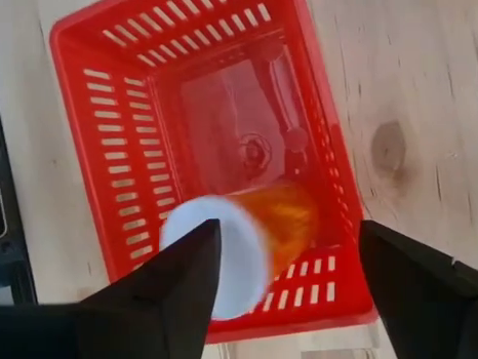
Is the red basket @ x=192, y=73 at a distance of less than 6.3 cm from the tips of the gripper fingers? Yes or no?
=> no
Checking: how far is the white cap from my camera right now? Use centimetres.
=> 10.8
Should the TCP slide left or right to align with the white cap?
=> left
